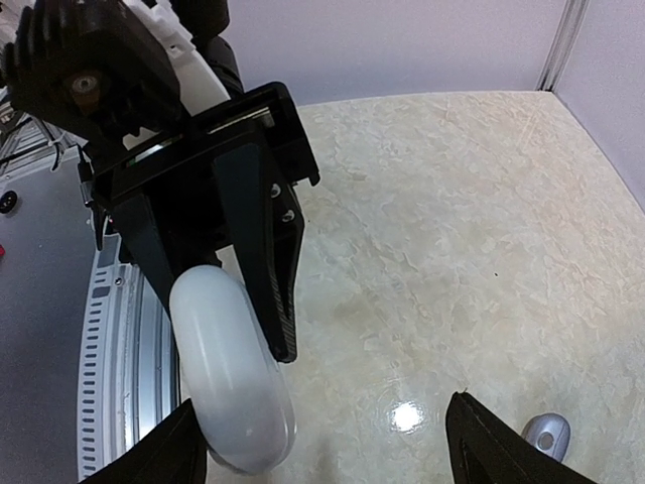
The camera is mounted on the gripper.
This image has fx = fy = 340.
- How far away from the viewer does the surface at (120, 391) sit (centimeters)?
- 30.4 centimeters
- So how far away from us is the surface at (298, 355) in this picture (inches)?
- 12.8 inches
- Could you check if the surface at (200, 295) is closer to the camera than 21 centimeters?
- yes
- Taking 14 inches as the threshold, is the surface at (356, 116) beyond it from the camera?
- yes
